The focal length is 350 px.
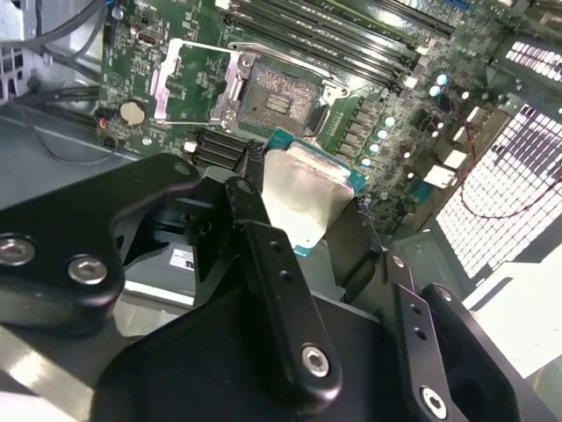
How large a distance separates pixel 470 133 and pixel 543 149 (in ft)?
0.22

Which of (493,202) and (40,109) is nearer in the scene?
(493,202)

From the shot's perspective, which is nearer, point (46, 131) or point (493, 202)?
point (493, 202)

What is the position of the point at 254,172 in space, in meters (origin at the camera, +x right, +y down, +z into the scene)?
(-0.009, -0.013, 0.126)

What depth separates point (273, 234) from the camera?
0.297ft

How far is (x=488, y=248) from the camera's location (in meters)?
0.24

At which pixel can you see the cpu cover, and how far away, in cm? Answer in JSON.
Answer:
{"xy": [234, 81], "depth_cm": 27.3}

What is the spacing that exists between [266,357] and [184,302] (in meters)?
0.16

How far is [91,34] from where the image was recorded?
0.27 m

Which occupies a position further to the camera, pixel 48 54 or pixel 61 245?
pixel 48 54

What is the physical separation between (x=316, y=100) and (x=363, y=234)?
182 mm

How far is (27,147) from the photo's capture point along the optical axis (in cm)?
27.8

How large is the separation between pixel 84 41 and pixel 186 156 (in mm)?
120

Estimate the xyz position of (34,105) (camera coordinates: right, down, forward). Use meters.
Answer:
(-0.217, -0.092, 0.305)

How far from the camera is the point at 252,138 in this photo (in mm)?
308

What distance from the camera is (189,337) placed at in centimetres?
6.3

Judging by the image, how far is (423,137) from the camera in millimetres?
306

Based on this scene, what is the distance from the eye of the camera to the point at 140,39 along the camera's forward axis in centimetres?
25.4
